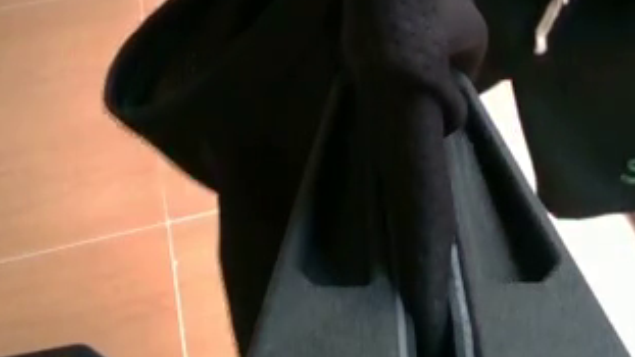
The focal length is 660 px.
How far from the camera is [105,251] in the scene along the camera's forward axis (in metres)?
1.344

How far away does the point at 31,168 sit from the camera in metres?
1.458

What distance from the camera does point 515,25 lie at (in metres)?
0.573

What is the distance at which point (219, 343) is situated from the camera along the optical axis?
1231 mm

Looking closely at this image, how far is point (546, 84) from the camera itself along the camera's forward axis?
608mm

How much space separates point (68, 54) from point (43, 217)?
0.483m

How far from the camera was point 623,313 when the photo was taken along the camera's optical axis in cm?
123.3

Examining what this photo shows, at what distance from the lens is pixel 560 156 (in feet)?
2.200

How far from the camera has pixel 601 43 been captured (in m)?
0.542

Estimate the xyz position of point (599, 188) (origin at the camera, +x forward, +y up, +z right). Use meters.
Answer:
(0.681, -0.011, 0.295)

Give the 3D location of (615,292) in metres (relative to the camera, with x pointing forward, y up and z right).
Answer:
(1.255, -0.218, 0.567)

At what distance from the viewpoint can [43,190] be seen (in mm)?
1427

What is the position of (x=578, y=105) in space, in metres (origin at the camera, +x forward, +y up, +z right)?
(0.607, 0.069, 0.246)

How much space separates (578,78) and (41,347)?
41.77 inches

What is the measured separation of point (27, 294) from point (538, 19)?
3.630ft

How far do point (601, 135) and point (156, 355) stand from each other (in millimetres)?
897
